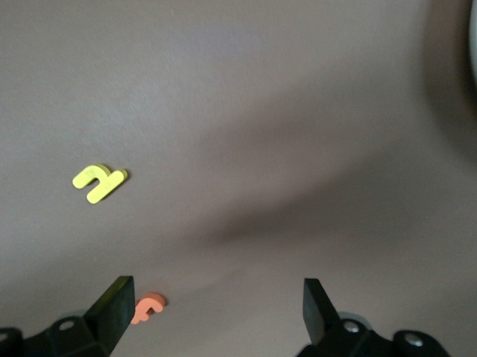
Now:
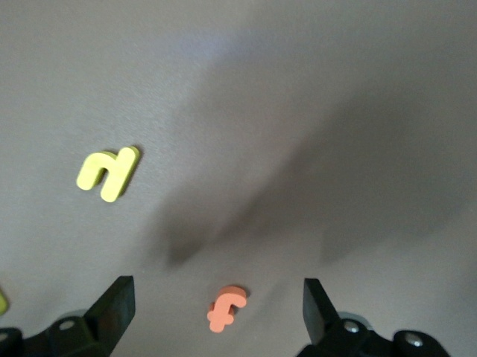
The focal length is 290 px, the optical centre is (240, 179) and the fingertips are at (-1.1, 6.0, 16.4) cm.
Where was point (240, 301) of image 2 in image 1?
[158, 307]
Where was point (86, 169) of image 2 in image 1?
[83, 174]
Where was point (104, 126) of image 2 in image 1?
[109, 147]
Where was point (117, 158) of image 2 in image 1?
[109, 175]
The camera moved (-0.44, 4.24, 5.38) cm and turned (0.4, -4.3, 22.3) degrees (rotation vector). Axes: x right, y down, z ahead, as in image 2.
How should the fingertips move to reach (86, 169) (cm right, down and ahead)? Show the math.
In image 1: (83, 174)
Lens distortion: small
Corrected for the turn = (83, 174) rotated by (-0.4, 4.3, -22.3) degrees = (119, 230)
Parallax in y = 230 − 169 = 61 px
Pixels from centre = 230 − 179 = 51 px
Depth = (focal length × move down − pixels from centre × move ahead) / parallax = (290 × 4.24 − 51 × 5.38) / 61 = (1229.6 − 274.38) / 61 = 955.22 / 61 = 15.7 cm
Right of the camera = (x − centre x) × depth / focal length = (86 − 240) × 15.7 / 290 = -8.3 cm
Down from the camera = (y − centre y) × depth / focal length = (169 − 179) × 15.7 / 290 = -0.5 cm
From the fingertips = (right, down, depth) − fingertips = (-8.3, -0.5, 15.7) − (-1.1, 6.0, 16.4) = (-7.2, -6.5, -0.7) cm
If I closed now, would that point be between the fingertips? no
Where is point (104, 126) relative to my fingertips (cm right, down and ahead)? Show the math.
In image 1: (109, 147)
Lens distortion: small
Corrected for the turn = (109, 147) rotated by (-0.4, 4.3, -22.3) degrees = (132, 196)
Parallax in y = 196 − 126 = 70 px
Pixels from centre = 196 − 179 = 17 px
Depth = (focal length × move down − pixels from centre × move ahead) / parallax = (290 × 4.24 − 17 × 5.38) / 70 = (1229.6 − 91.46) / 70 = 1138.14 / 70 = 16.3 cm
Right of the camera = (x − centre x) × depth / focal length = (104 − 240) × 16.3 / 290 = -7.6 cm
Down from the camera = (y − centre y) × depth / focal length = (126 − 179) × 16.3 / 290 = -3.0 cm
From the fingertips = (right, down, depth) − fingertips = (-7.6, -3.0, 16.3) − (-1.1, 6.0, 16.4) = (-6.5, -9.0, -0.1) cm
If I closed now, would that point be between the fingertips? no
